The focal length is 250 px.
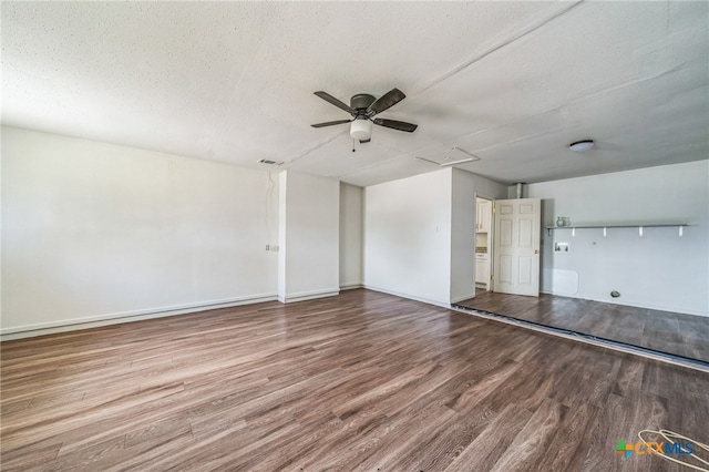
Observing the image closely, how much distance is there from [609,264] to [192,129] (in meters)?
7.63

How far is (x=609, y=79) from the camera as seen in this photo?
2.04 metres

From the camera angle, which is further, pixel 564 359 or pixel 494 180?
pixel 494 180

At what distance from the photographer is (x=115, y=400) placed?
197cm

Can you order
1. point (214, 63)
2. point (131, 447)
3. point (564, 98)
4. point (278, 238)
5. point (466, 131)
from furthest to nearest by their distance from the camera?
point (278, 238) > point (466, 131) > point (564, 98) > point (214, 63) > point (131, 447)

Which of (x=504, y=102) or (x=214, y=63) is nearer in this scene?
(x=214, y=63)

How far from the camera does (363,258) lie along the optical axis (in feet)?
21.6

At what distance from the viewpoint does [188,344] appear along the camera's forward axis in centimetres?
302

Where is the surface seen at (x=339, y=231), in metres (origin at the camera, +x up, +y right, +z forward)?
(0.12, -0.37, 6.17)

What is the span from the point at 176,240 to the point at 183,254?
0.24 m

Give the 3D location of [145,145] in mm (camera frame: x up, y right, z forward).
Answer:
(1344, -3108, 3711)

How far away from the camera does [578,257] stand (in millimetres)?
5336

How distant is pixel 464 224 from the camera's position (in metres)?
4.96

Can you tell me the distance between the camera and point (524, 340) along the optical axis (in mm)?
3211

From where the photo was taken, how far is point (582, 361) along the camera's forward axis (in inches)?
105

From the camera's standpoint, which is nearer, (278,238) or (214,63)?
(214,63)

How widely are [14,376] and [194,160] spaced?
3.29m

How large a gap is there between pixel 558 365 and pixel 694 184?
4.60 meters

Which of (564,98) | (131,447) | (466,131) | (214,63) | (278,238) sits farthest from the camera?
(278,238)

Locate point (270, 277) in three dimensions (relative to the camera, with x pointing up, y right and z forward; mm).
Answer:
(-847, -1706, 5086)

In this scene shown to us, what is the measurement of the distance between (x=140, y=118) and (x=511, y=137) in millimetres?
4525

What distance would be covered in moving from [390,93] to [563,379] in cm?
298

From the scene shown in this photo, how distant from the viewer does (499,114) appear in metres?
2.64
